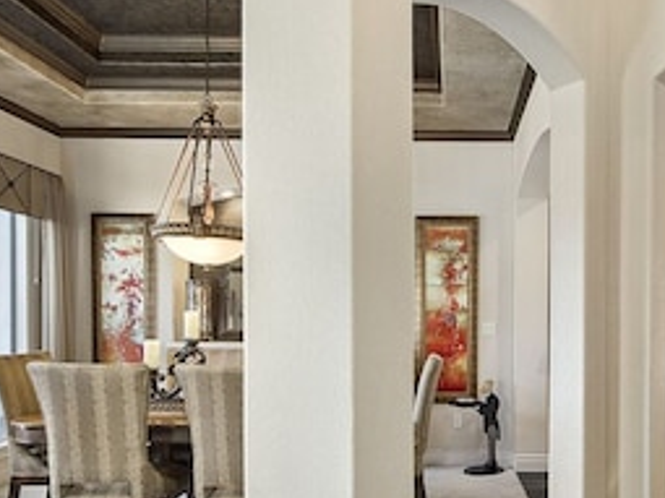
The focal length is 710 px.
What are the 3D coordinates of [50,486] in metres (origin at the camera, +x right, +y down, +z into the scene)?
(-1.26, 1.14, 3.65)

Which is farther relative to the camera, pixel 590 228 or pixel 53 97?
pixel 53 97

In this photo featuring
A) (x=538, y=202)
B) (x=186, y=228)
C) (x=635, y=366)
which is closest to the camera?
(x=635, y=366)

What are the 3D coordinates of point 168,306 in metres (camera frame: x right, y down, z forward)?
(-1.33, 0.54, 6.68)

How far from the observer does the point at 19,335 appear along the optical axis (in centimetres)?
642

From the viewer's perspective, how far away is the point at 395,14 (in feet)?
7.60

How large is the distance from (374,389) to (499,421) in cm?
420

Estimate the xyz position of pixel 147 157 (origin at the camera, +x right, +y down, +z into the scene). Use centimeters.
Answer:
(-149, -75, 686)

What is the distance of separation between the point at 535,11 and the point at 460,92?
2.52m

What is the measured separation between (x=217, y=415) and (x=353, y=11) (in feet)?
6.17

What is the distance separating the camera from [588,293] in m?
2.93

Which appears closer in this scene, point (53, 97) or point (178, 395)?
point (178, 395)

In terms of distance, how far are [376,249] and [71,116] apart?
4932 millimetres

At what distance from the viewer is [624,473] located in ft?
9.42

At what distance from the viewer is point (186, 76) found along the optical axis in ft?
19.2

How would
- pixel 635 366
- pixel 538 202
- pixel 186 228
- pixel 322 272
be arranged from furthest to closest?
pixel 538 202, pixel 186 228, pixel 635 366, pixel 322 272

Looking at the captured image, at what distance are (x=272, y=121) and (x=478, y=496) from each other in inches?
141

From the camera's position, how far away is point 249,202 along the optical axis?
2232 millimetres

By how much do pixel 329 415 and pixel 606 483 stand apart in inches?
61.2

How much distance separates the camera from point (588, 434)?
9.46 ft

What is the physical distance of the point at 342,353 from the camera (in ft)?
6.92

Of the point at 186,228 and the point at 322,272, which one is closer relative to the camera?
the point at 322,272

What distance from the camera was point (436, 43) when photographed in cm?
480
